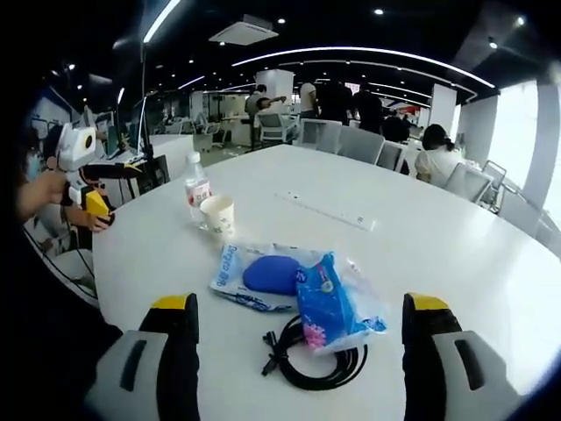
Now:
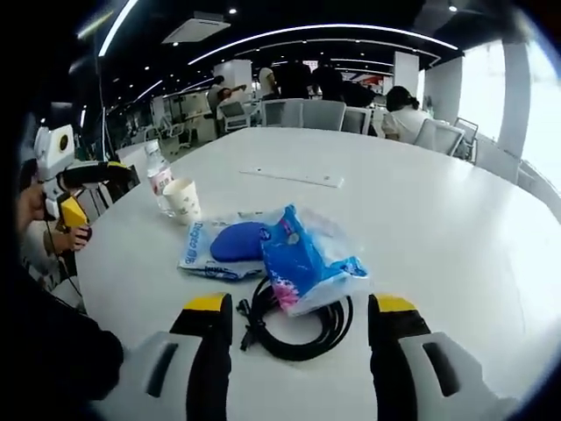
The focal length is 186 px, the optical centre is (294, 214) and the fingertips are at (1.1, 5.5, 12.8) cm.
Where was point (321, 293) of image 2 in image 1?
[346, 342]
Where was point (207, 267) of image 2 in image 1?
[238, 293]
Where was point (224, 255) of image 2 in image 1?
[257, 285]
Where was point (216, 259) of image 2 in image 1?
[248, 287]
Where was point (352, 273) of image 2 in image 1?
[374, 327]
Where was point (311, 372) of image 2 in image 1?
[320, 401]
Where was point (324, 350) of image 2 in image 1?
[336, 385]
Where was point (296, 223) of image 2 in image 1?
[333, 274]
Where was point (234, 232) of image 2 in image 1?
[268, 264]
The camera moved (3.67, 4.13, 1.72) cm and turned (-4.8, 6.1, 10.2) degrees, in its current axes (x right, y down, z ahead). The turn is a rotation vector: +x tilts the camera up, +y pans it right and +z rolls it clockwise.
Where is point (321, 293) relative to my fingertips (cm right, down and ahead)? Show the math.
Match in image 1: (346, 342)
Lens distortion: too large to triangulate
Estimated depth ≈ 16.2 cm
Right of the camera ≈ 2.5 cm
Down from the camera ≈ 7.5 cm
From the fingertips = (right, down, depth) - fingertips = (2.5, 7.5, 16.2) - (1.1, 5.5, 12.8) = (1.4, 2.0, 3.4) cm
Is that point where the fingertips would close? no
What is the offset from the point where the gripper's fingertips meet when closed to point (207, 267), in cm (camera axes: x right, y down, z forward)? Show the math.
Match in image 1: (238, 293)
Lens distortion: too large to triangulate
Estimated depth ≈ 24.9 cm
Right of the camera ≈ -13.2 cm
Down from the camera ≈ 8.0 cm
From the fingertips = (right, down, depth) - fingertips = (-13.2, 8.0, 24.9) - (1.1, 5.5, 12.8) = (-14.3, 2.5, 12.1) cm
Is that point where the fingertips would close? no
